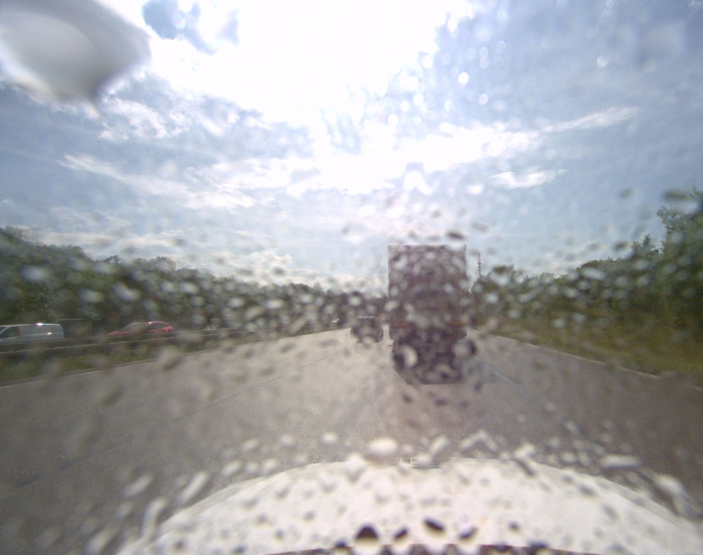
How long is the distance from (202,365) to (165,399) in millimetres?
5920

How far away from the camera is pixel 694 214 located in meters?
19.3

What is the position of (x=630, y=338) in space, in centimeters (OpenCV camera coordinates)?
(1567, 330, 1885)

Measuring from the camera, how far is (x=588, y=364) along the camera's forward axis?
1006cm

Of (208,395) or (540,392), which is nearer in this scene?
(540,392)

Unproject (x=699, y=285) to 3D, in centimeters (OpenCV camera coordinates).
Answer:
(1480, 24, 1399)

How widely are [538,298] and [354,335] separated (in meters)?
31.6

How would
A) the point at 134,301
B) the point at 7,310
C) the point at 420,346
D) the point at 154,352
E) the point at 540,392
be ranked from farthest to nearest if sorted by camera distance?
the point at 134,301
the point at 7,310
the point at 154,352
the point at 420,346
the point at 540,392

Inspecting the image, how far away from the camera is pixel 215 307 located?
85.4 metres

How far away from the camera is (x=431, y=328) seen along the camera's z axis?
39.4 feet

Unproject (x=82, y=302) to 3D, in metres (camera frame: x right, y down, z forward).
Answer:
(-30.17, 3.21, 49.66)

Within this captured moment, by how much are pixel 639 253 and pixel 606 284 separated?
3863 mm

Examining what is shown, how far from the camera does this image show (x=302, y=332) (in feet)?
116

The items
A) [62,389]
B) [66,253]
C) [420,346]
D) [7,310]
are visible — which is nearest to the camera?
[62,389]

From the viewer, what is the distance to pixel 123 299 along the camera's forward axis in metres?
59.7

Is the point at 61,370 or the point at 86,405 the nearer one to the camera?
the point at 86,405

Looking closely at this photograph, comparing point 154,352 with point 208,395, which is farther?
point 154,352

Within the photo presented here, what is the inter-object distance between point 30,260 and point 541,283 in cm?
6169

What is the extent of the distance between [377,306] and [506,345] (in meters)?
9.15

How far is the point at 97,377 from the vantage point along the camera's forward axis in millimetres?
11006

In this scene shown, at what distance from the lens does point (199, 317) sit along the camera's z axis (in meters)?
82.4

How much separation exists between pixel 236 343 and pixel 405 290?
13.7m

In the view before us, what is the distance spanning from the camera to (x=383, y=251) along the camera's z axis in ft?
40.6
